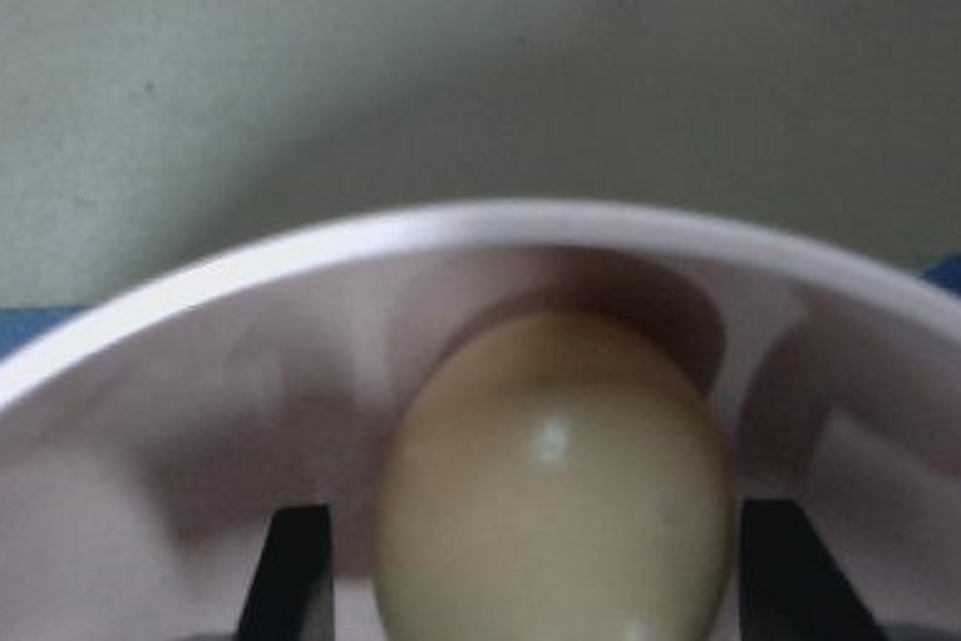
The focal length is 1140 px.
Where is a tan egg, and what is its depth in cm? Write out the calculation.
Location: (550, 526)
Endpoints: (378, 528), (730, 528)
Span in pixels = 730 - 378 = 352 px
Real span ≈ 4.2 cm
Depth = focal length × real span / span in pixels = 1140 × 4.2 / 352 = 13.6 cm
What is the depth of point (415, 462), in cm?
13.8
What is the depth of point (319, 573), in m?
0.137
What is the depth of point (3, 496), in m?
0.162
